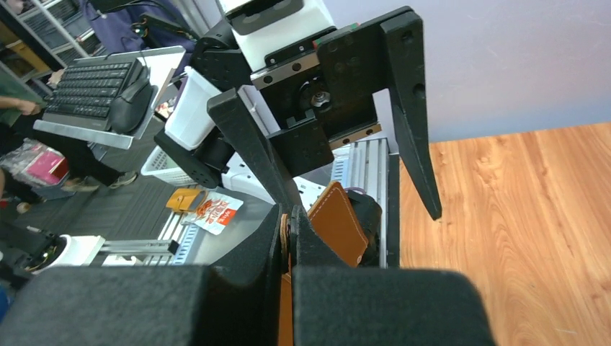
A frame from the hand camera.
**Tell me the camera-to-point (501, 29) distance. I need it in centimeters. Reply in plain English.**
Around 53.4 cm.

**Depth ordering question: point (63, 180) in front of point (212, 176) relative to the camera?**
No.

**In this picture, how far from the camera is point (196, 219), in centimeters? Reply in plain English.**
Roughly 79.6 cm from the viewpoint.

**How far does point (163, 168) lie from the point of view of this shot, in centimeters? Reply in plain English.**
It's roughly 92.7 cm from the lens.

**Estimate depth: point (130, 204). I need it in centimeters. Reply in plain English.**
246.3 cm, roughly.

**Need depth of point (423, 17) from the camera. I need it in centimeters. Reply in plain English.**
Roughly 54.4 cm from the viewpoint.

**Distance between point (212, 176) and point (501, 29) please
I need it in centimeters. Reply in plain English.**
The distance is about 55.3 cm.

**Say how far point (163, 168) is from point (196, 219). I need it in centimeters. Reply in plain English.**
23.5 cm or so.

